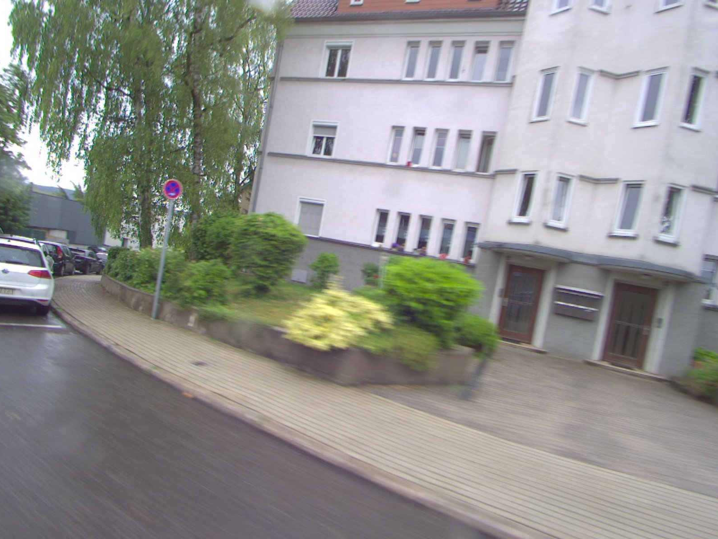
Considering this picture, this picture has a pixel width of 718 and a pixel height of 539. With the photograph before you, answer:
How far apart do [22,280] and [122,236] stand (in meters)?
11.0

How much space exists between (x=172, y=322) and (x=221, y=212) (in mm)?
5707

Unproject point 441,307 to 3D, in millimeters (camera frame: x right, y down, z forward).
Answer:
(1235, 558, 6712)

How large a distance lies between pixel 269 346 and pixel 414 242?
31.5 ft

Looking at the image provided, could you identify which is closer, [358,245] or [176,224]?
[358,245]

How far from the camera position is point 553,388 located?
7.98 m

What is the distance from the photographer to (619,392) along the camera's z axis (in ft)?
28.3

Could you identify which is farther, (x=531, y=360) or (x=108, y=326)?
(x=531, y=360)

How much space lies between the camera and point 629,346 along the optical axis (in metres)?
12.4

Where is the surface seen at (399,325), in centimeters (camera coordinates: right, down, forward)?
(63, 85, 695)

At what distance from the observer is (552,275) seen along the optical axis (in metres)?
12.9

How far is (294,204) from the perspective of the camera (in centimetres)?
1749

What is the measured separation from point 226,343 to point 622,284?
425 inches

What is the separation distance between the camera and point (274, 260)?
9.58 meters

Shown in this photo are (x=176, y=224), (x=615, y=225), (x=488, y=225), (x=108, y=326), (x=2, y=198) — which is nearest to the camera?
(x=108, y=326)

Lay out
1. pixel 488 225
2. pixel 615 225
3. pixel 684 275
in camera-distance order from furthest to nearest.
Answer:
pixel 488 225 > pixel 615 225 > pixel 684 275

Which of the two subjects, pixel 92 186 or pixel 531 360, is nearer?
pixel 531 360

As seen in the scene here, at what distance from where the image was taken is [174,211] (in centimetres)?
1782

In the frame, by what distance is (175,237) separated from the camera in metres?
23.9

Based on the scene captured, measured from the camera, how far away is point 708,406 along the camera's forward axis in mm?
8887

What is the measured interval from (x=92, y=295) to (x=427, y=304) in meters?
11.3

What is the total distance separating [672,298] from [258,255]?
10716 millimetres

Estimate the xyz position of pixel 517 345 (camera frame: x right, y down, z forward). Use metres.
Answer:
(4.54, 2.09, 12.84)
